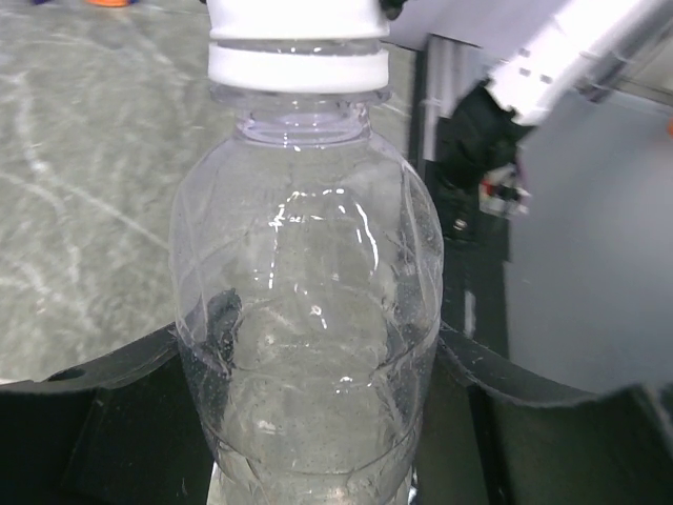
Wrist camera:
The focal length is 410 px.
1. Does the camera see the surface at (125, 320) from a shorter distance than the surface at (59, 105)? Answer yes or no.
yes
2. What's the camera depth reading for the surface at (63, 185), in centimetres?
46.5
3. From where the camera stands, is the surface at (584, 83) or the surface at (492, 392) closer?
surface at (492, 392)
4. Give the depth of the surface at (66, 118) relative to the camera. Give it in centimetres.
50.2
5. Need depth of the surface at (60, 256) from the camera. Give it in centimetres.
43.2
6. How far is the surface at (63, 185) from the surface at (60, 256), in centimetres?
8.9
